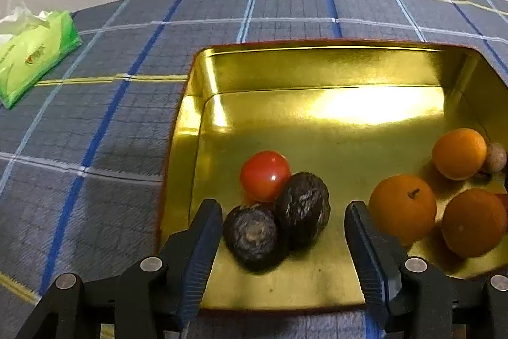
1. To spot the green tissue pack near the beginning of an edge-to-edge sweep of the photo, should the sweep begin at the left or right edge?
left
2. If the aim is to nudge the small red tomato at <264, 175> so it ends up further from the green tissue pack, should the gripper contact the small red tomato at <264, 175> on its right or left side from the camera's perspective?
left
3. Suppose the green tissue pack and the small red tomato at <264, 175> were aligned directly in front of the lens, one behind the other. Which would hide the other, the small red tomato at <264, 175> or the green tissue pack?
the small red tomato
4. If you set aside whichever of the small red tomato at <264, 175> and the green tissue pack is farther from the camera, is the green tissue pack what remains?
no
